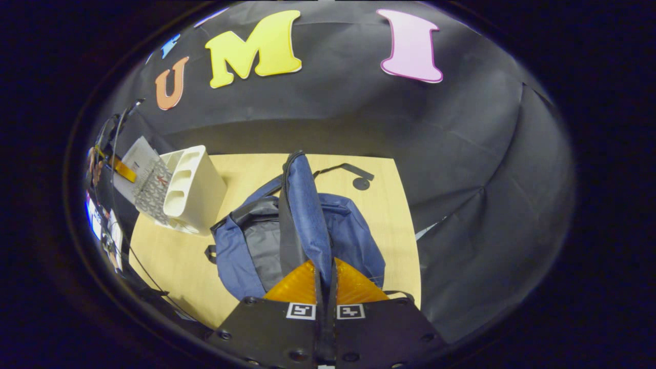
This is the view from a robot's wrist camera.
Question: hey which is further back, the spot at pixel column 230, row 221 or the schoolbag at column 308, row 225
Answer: The spot at pixel column 230, row 221.

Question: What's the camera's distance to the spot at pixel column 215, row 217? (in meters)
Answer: ~0.475 m.

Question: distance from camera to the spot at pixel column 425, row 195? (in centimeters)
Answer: ~66.0 cm.

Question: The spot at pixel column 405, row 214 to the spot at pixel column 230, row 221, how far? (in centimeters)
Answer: ~52.7 cm.

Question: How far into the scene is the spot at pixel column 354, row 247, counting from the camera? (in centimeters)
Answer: ~35.8 cm.

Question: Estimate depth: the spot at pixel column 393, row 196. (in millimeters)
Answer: ~529 mm.

